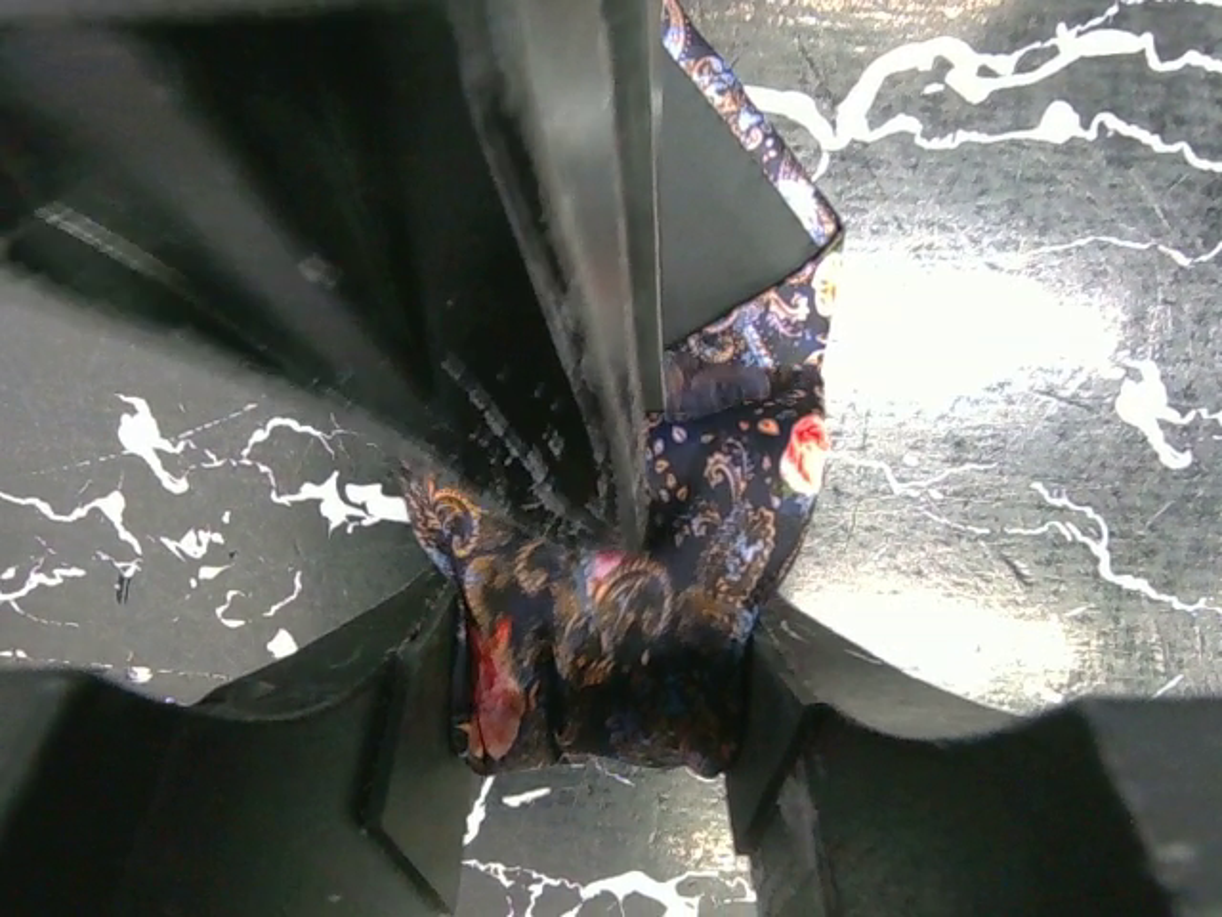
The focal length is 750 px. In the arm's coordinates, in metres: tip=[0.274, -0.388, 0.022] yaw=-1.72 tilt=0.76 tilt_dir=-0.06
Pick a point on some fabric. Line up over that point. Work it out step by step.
Fabric: at (596, 650)
Where the gripper would land: (604, 562)
Offset right in the image: about 0.002 m
Offset up in the image: about -0.003 m
Image right, in the arm's axes = (cos(yaw), sin(yaw)) = (cos(-1.72), sin(-1.72)) = (-0.149, -0.989)
Image up, in the arm's axes = (-sin(yaw), cos(yaw)) = (0.989, -0.149)
Move = offset right * image right + offset up * image up = 0.002 * (-0.149, -0.989) + (-0.003) * (0.989, -0.149) = (-0.003, -0.002) m
Goal = tip + move = (0.274, -0.388) + (-0.003, -0.002) = (0.271, -0.390) m
Distance to move = sqrt((-0.003)^2 + (-0.002)^2) = 0.004 m
Lined up to begin with (within 0.02 m)? 0.004 < 0.02, so yes
